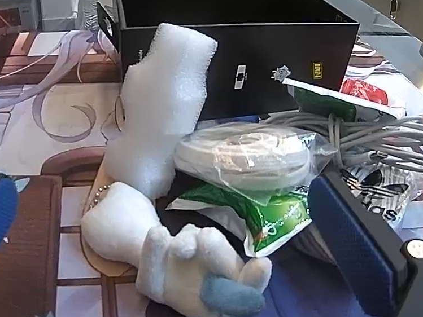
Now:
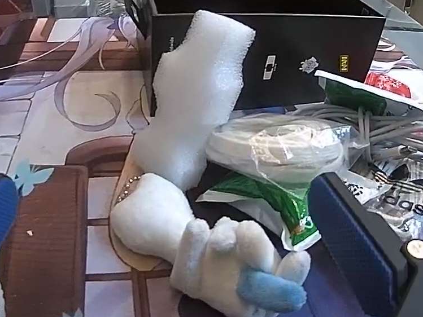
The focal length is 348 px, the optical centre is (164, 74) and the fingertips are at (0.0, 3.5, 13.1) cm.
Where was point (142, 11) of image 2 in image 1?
[116, 24]
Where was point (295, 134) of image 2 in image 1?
[258, 143]
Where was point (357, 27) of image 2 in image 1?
[329, 34]
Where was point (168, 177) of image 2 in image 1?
[136, 186]
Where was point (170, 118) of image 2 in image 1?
[137, 129]
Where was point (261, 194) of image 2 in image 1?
[227, 201]
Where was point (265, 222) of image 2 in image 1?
[232, 229]
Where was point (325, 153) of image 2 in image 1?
[288, 160]
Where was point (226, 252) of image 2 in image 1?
[187, 259]
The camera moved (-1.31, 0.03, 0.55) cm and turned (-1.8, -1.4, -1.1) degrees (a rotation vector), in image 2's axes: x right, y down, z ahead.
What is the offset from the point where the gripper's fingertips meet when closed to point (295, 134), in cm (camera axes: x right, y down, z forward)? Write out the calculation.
In image 1: (258, 143)
Lens distortion: too large to triangulate
Depth ~ 14.9 cm
Right of the camera ~ 6.0 cm
Down from the camera ~ 2.7 cm
Offset = (right, down, depth) - fingertips = (6.0, 2.7, 14.9) - (0.0, 3.5, 13.1) = (6.0, -0.8, 1.8) cm
Would the fingertips close on that exact spot? no
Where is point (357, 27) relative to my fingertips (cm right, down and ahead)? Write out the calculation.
In image 1: (329, 34)
Lens distortion: too large to triangulate
Depth ~ 21.6 cm
Right of the camera ~ 13.6 cm
Down from the camera ~ -3.3 cm
Offset = (right, down, depth) - fingertips = (13.6, -3.3, 21.6) - (0.0, 3.5, 13.1) = (13.6, -6.8, 8.5) cm
Would the fingertips close on that exact spot? no
